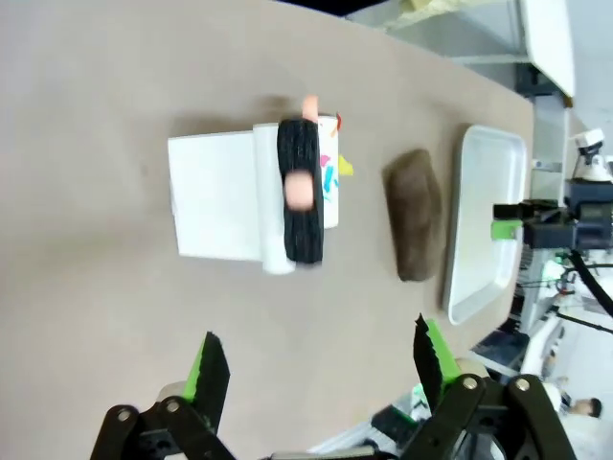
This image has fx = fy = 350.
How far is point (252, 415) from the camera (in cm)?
39.4
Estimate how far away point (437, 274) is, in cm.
57.2
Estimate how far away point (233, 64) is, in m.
0.281
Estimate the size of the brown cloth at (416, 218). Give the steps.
Actual size ≈ 18.1 cm
Endpoints: (407, 153), (426, 279)
Size in the image = √((426 − 407)² + (279 − 153)²) = 127 px
